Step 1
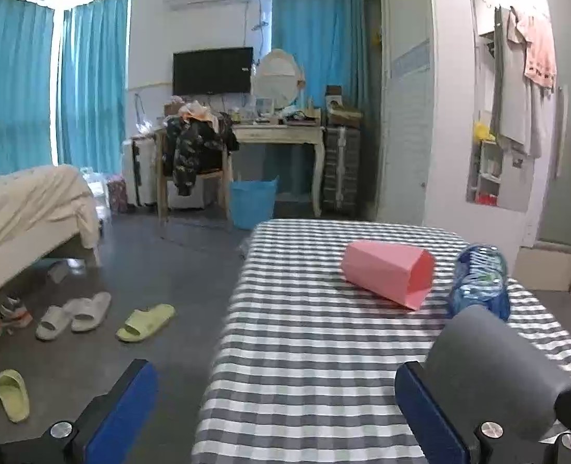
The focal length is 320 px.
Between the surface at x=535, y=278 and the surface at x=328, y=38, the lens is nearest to the surface at x=535, y=278.
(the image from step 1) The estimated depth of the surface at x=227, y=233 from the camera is 209 cm.
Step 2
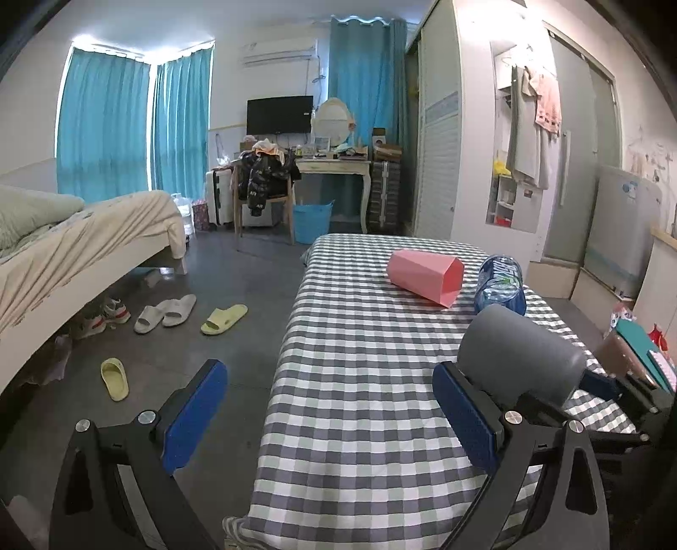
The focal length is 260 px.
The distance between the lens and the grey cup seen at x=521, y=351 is 15 cm.
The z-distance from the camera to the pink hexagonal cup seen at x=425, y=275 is 31 cm.
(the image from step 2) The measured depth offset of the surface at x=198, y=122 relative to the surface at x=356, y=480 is 236 cm.
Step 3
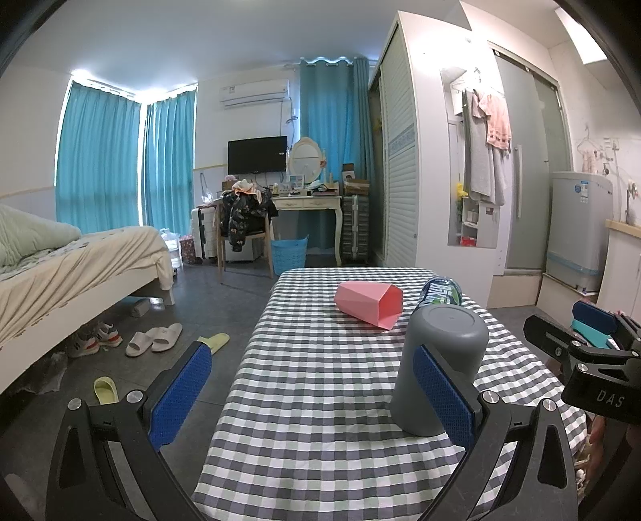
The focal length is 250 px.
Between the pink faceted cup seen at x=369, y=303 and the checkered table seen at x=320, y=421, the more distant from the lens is the pink faceted cup.
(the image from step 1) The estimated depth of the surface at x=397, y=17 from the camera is 159 cm.
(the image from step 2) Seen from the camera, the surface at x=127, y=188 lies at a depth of 236 cm.
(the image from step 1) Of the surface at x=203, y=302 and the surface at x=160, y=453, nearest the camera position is the surface at x=160, y=453.
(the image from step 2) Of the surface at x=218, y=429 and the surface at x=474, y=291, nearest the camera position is the surface at x=474, y=291.
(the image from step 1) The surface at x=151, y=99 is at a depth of 273 cm.
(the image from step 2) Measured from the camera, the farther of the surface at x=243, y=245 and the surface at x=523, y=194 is the surface at x=243, y=245.
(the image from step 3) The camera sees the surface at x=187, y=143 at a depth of 278 cm.
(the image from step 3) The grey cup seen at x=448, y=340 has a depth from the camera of 14 cm.
